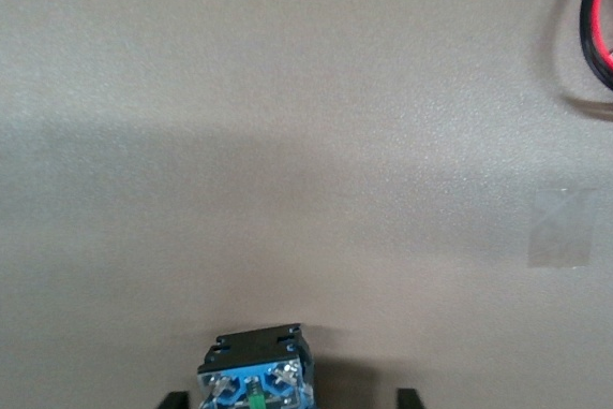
> How should I move — left/right, up/down — so the gripper aims at the green-capped button at x=254, y=397 in mm? A rough figure will do. Reply in plain English.
The in-plane displacement between the gripper axis and the green-capped button at x=254, y=397 amounts to 11 mm to the left and 16 mm up.
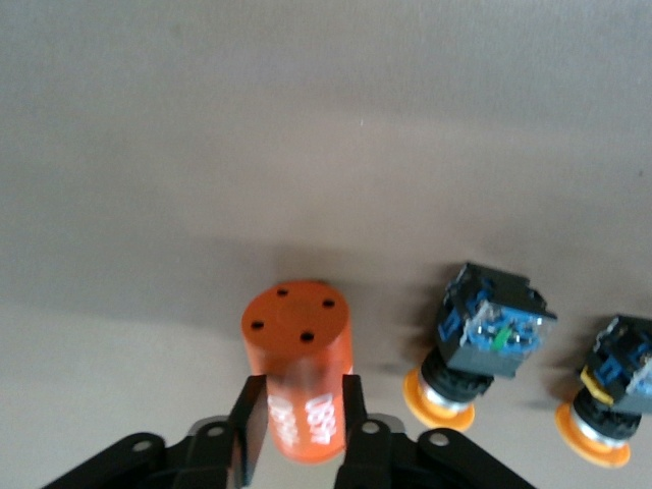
> How should I move — left/right, up/down — so the gripper aims at the orange cylinder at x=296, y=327 in mm? A rough figure will do. Reply in plain English.
The in-plane displacement between the gripper axis and the orange cylinder amounts to 2 mm to the left and 32 mm up.
